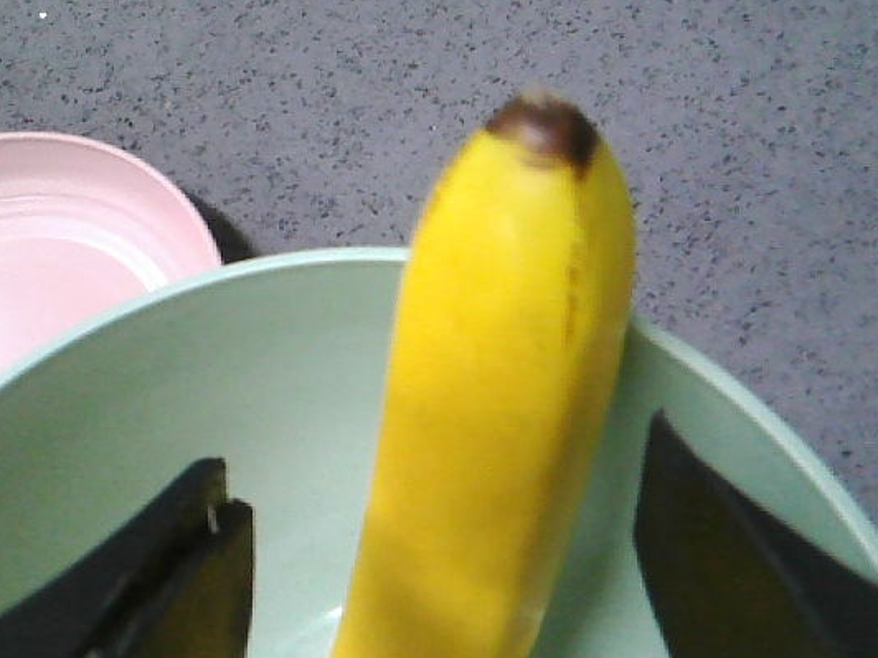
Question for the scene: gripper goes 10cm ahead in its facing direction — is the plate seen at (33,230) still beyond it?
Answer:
Yes
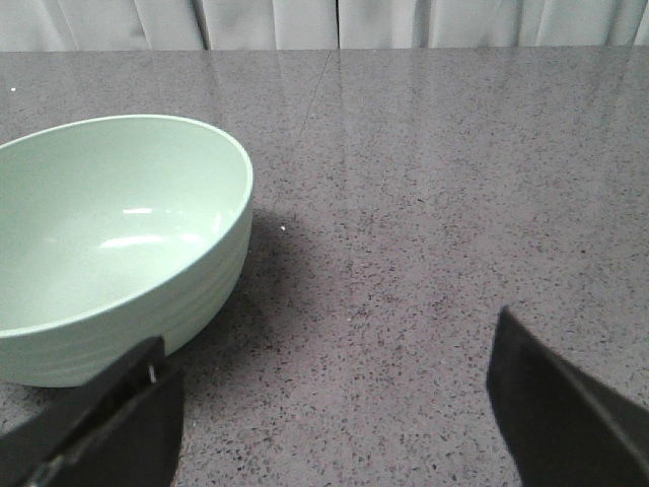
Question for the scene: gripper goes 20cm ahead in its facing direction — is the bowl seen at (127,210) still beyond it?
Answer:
Yes
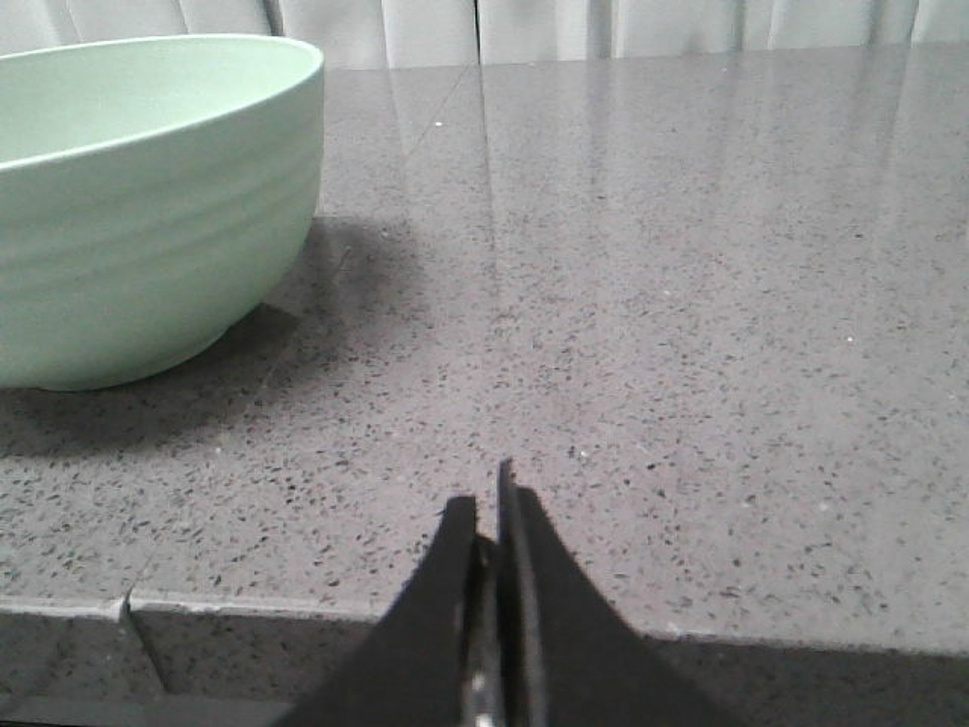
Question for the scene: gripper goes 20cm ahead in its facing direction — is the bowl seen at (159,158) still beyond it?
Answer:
No
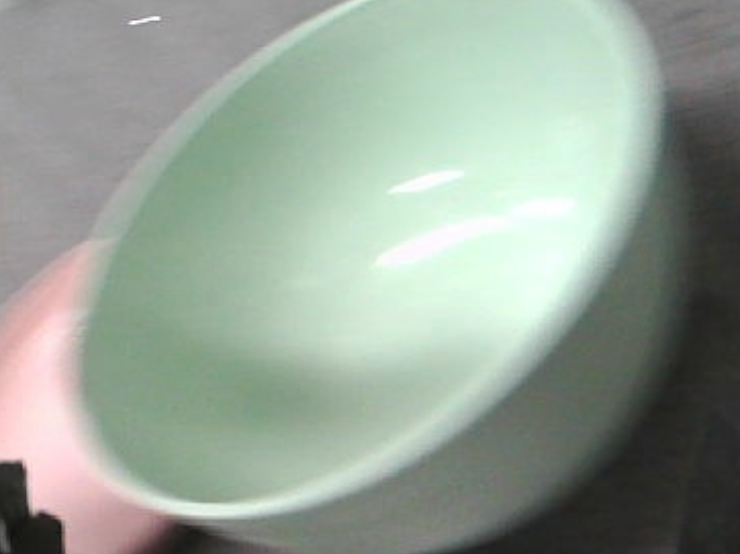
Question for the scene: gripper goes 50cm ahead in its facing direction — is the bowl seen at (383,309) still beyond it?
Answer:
No
